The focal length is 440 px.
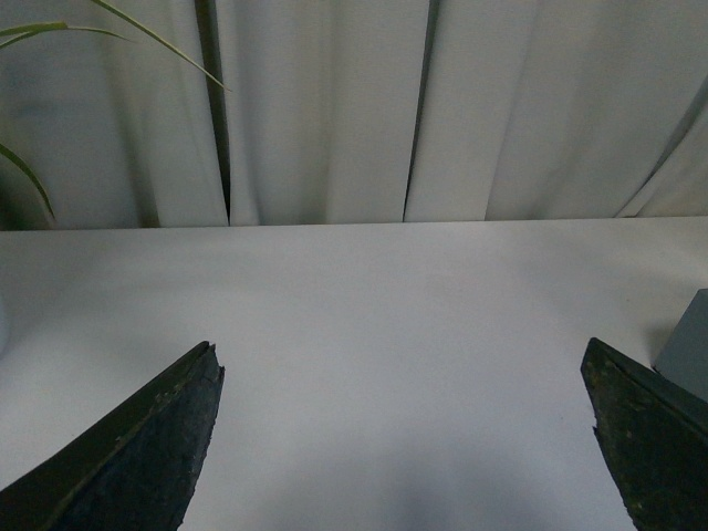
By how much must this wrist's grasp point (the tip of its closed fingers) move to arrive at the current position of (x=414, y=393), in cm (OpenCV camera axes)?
(3.5, 7.3, 23.1)

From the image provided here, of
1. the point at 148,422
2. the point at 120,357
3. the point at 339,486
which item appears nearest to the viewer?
the point at 148,422

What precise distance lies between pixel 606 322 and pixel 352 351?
0.802 ft

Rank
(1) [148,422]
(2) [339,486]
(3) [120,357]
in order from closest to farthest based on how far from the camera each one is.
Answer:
(1) [148,422], (2) [339,486], (3) [120,357]

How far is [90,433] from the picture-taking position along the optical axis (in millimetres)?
69

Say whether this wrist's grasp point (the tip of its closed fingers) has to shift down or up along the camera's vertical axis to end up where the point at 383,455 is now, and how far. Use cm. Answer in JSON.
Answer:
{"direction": "down", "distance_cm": 10.2}

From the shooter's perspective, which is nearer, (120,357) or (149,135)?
(120,357)

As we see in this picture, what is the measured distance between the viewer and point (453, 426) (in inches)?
12.18

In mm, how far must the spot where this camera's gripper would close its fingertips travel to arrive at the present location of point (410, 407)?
236

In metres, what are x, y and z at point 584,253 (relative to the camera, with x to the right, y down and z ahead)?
(0.269, -0.021, 0.512)

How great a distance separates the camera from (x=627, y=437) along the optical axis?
0.082 meters

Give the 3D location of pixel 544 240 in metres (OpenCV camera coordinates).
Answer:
(0.232, -0.038, 0.533)

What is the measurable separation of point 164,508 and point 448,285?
0.396 m

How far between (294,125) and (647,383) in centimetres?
44.1

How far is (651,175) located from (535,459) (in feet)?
1.416

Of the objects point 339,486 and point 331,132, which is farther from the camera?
point 331,132

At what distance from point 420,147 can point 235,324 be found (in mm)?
273

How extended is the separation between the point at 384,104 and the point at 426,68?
5.4cm

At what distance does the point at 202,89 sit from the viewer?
42.2cm

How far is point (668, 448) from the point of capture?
0.072 metres

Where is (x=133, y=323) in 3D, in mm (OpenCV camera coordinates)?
(-193, 45, 385)

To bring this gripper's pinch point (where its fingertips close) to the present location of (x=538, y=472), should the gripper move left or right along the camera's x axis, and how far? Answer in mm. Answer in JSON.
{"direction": "right", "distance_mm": 108}

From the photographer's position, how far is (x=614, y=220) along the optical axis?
1.901 feet

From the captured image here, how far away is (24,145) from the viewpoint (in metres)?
0.438

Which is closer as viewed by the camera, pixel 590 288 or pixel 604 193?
pixel 590 288

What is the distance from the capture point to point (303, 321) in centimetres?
39.8

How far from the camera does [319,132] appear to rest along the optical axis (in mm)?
477
